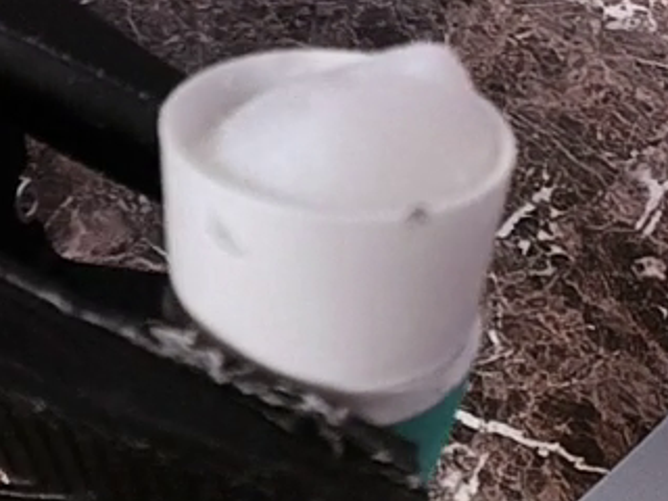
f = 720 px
What's the camera depth reading for the point at (583,138)?

0.36 m

Based on this photo, what's the distance between the point at (547,479) and the point at (545,293)?

0.09 m

Is it more than 0.2 m from the camera to the point at (547,479)?

yes

Please give distance of the point at (583,138) from the point at (90,193).

0.30 m

Tell me the distance from the viewpoint to the point at (648,309).

0.31 m

Could you estimate how much farther the point at (545,293) is from the camera than the point at (1,7)?

0.27 m

